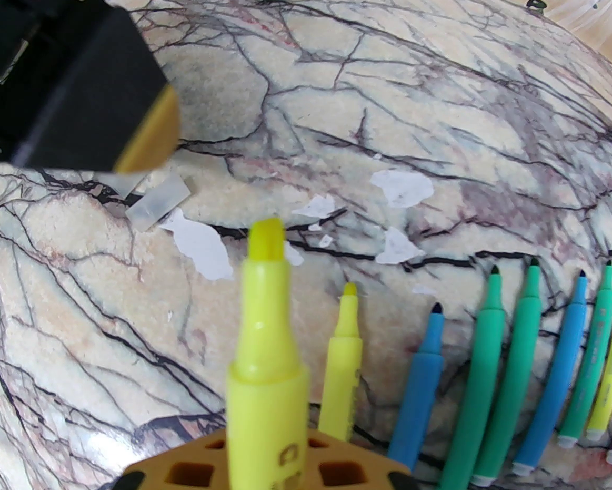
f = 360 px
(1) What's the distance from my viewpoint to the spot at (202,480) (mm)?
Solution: 65 mm.
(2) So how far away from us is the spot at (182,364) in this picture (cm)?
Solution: 15.5 cm.
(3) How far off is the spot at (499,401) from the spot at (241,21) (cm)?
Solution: 32.7 cm.
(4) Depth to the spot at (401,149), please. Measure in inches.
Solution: 7.9 in.
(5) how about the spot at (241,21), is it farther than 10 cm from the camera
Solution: Yes.
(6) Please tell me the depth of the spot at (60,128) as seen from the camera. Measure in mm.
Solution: 78 mm.
